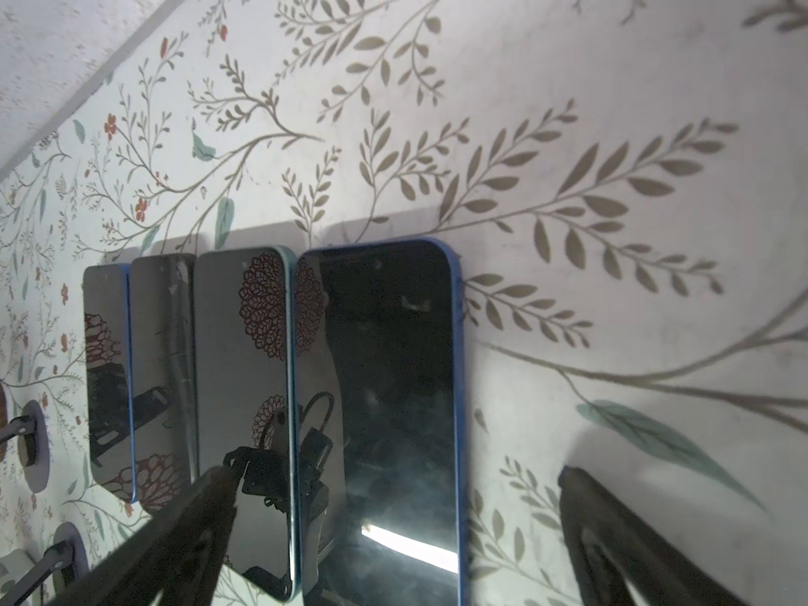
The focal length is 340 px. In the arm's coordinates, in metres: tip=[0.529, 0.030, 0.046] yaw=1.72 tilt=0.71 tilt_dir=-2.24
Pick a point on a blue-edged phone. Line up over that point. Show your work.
Blue-edged phone: pixel (375, 295)
Going straight down, the gripper lands at: (424, 459)
Error right in the picture ≈ -0.018 m
Error up in the picture ≈ 0.050 m
Picture right, in the arm's axes = (cos(yaw), sin(yaw)) = (cos(1.72), sin(1.72)) = (-0.149, 0.989)
Picture up, in the arm's axes = (-sin(yaw), cos(yaw)) = (-0.989, -0.149)
Move = error right · picture right + error up · picture up = -0.018 · (-0.149, 0.989) + 0.050 · (-0.989, -0.149) = (-0.047, -0.025) m
Target = tip + move = (0.529, 0.030) + (-0.047, -0.025) = (0.482, 0.005) m
Distance to move = √((-0.047)² + (-0.025)²) = 0.053 m
Lined up already (within 0.02 m)? 0.053 ≥ 0.02, so no
